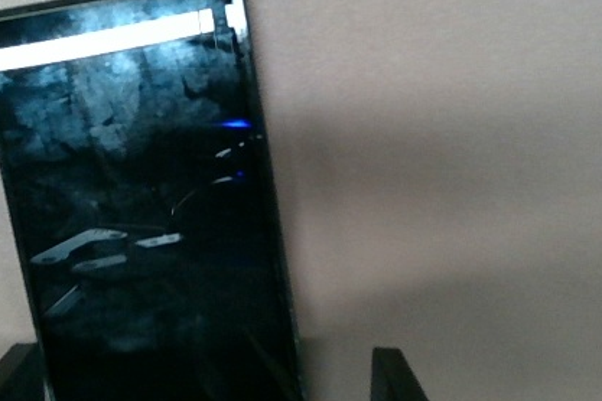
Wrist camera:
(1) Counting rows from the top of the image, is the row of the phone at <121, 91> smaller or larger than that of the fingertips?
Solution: smaller
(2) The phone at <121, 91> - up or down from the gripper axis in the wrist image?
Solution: up
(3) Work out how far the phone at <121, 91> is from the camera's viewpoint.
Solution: about 0.146 m
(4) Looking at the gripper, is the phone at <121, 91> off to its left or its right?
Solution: left
